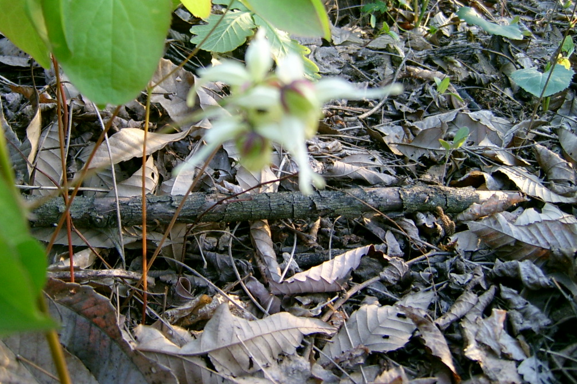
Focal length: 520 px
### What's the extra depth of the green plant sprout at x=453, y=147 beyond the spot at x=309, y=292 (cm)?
9.2

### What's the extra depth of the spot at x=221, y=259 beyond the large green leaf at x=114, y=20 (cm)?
14.1

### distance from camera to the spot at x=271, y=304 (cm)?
31.1

